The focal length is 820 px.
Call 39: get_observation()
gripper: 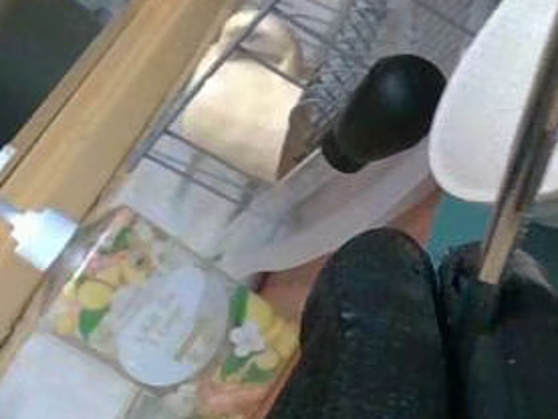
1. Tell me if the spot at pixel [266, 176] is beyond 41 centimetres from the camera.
Yes
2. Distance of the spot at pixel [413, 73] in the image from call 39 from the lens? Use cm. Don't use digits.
Thirty-nine centimetres
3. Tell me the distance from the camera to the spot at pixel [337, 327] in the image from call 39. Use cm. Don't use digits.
Seven centimetres
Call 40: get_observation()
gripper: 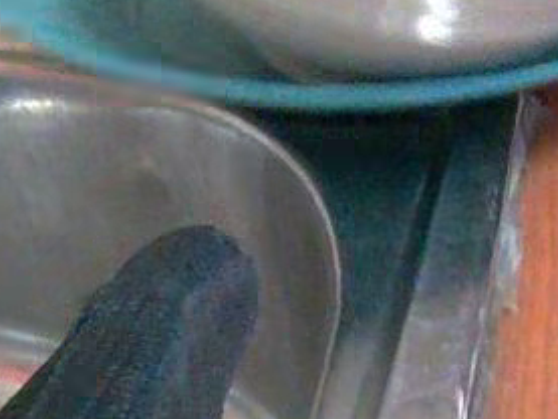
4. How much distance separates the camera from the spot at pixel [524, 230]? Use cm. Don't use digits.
Twenty centimetres
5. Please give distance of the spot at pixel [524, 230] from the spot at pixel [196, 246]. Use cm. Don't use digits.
Thirteen centimetres
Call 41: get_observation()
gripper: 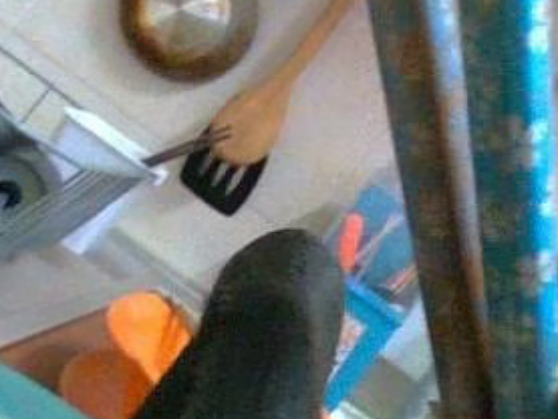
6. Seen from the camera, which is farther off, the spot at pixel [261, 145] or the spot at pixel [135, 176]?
The spot at pixel [261, 145]
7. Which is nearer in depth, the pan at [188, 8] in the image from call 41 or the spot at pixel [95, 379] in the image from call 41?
The spot at pixel [95, 379] in the image from call 41
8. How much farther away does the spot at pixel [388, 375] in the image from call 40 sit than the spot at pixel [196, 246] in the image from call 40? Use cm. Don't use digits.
Seven centimetres
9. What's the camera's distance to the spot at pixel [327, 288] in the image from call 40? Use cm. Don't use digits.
Twenty centimetres
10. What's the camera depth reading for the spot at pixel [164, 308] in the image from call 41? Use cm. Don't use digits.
Fifty-three centimetres
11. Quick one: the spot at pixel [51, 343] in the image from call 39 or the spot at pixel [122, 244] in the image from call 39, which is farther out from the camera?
The spot at pixel [51, 343] in the image from call 39
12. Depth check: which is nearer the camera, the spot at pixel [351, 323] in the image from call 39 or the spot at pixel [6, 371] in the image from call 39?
The spot at pixel [351, 323] in the image from call 39
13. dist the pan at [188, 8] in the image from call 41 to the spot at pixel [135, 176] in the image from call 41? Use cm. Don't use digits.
Twenty-six centimetres
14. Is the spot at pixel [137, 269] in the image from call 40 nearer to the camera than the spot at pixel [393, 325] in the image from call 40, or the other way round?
The spot at pixel [137, 269] in the image from call 40
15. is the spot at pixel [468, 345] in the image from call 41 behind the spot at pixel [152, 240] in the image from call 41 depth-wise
No
